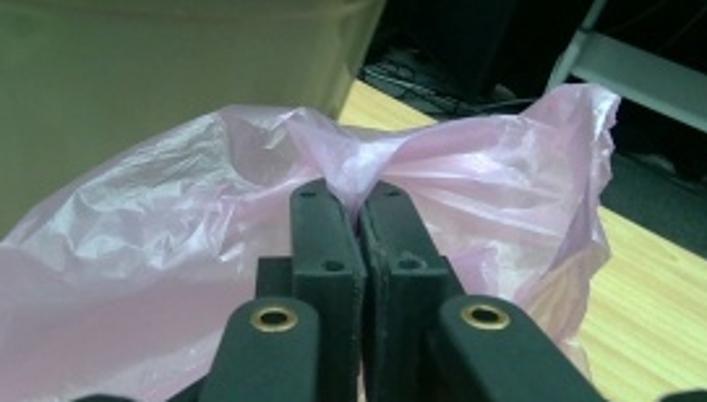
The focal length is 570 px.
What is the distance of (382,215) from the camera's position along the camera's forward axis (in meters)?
0.095

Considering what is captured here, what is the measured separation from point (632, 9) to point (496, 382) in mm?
2003

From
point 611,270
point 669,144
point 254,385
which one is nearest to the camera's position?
point 254,385

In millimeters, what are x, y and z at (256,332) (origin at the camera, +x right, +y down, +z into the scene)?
(-11, 15, 66)

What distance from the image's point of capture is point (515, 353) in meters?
0.064

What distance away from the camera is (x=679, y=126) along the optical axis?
6.563 ft

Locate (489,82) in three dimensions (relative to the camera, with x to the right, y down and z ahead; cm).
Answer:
(42.9, -38.2, 185.6)

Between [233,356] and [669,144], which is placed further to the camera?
[669,144]

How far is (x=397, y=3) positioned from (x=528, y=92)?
57.0cm

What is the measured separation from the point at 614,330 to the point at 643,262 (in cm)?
8.5

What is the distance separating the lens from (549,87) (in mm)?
1894

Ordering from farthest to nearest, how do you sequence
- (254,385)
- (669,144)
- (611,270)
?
(669,144) > (611,270) > (254,385)

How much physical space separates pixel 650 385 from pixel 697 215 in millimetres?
1793

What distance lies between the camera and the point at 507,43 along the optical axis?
174.8 cm

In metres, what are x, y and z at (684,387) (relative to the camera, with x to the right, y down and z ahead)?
(0.174, 0.099, 0.322)

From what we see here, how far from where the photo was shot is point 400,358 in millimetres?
80

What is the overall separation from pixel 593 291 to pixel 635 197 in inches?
65.25

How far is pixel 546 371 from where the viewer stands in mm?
61

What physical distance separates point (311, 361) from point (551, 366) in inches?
0.99

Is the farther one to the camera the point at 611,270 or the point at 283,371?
the point at 611,270

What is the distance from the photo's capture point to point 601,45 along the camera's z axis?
1803 millimetres

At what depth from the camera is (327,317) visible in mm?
77
